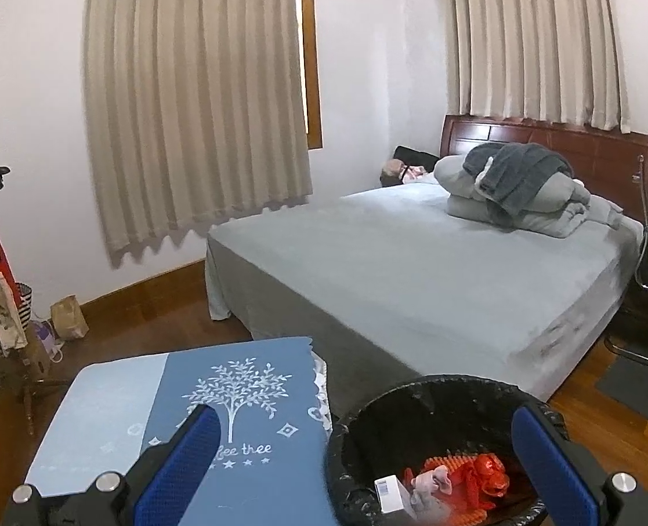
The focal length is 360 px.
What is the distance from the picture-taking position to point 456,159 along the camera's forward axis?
1.73 metres

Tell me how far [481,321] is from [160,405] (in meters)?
0.74

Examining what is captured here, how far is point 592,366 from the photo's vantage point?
1153 mm

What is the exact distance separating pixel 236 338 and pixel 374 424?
136.6 cm

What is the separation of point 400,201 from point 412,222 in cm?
47.4

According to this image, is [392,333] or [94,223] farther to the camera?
[94,223]

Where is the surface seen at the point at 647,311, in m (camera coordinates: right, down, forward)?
(1.778, 0.202, 1.352)

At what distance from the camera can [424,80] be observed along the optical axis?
2.89 metres

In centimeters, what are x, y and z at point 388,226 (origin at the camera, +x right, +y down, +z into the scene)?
(29.9, -17.4, 165.6)

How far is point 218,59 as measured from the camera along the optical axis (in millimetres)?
2069

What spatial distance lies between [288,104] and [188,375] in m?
2.25

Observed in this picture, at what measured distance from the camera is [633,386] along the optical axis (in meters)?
0.97

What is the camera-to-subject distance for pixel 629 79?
57.08 inches

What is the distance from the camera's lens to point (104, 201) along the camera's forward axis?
1.94 m

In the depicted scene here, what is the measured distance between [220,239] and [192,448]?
6.011ft

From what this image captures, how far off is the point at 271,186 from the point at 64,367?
6.148 ft

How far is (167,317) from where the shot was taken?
2113mm

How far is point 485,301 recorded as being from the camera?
35.17 inches

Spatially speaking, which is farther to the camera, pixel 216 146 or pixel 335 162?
pixel 335 162

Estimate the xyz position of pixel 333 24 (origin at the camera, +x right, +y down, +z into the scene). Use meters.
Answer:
(0.013, -2.028, 2.518)

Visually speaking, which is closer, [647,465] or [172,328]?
[647,465]

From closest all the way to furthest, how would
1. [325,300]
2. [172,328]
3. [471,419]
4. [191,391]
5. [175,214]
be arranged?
1. [471,419]
2. [191,391]
3. [325,300]
4. [172,328]
5. [175,214]

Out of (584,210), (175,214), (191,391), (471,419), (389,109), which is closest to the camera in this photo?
(471,419)
